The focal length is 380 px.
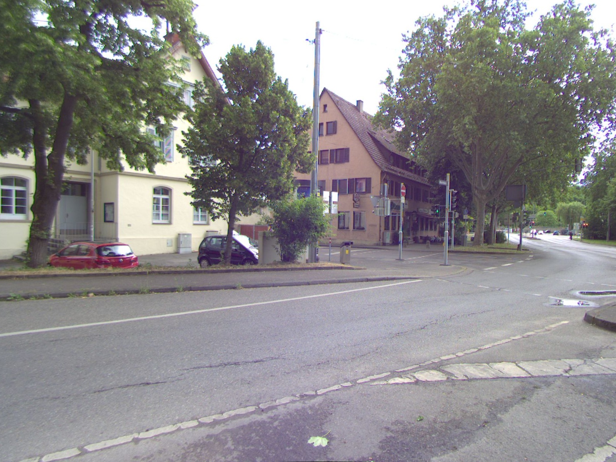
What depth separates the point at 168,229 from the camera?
79.0 ft

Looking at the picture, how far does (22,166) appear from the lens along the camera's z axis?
20.7 metres

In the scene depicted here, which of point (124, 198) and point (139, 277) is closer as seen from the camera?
point (139, 277)

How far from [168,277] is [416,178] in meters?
35.6

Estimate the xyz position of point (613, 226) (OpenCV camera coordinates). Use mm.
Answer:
(64285, -793, 76581)

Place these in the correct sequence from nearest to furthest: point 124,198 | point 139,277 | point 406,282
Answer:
point 139,277 → point 406,282 → point 124,198

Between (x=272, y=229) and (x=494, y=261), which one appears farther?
(x=494, y=261)

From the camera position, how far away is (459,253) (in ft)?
77.6

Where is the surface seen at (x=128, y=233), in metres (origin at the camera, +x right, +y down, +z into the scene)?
(-10.26, 0.14, 22.28)

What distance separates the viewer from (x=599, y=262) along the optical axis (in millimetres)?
18522

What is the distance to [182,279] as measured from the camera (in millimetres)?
9268

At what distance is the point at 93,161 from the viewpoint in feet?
75.7

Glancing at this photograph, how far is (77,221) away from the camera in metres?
23.4

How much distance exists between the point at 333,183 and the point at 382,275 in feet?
81.9

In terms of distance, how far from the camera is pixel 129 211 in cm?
2226

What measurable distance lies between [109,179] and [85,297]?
1672 cm

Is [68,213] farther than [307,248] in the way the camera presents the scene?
Yes

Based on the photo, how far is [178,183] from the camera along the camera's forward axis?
2443 cm

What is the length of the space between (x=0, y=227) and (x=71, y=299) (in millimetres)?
16908

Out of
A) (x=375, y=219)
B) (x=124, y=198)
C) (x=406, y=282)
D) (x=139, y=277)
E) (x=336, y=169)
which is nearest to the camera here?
(x=139, y=277)

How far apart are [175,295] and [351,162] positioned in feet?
94.1

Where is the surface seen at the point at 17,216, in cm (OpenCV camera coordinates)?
(-1506, -70, 2050)

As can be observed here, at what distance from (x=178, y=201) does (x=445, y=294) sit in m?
19.6
